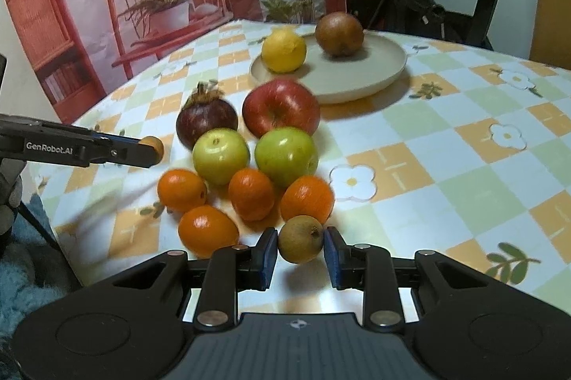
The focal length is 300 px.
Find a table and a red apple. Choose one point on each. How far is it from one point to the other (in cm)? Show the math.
Table: pixel (478, 178), depth ≈ 20.1 cm
Red apple: pixel (280, 107), depth ≈ 23.3 cm
Offset across the image ≈ 16.5 cm
Depth offset = 23.3 − 20.1 = 3.2 cm
Distance = √(offset across the image² + depth offset²) = √(16.5² + 3.2²) = 16.8 cm
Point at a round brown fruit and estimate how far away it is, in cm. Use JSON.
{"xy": [339, 32], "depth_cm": 35.1}
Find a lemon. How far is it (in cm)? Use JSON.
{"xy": [282, 50], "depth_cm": 33.5}
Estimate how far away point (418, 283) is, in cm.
7.9
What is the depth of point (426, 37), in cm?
99.1
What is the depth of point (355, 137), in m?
0.263
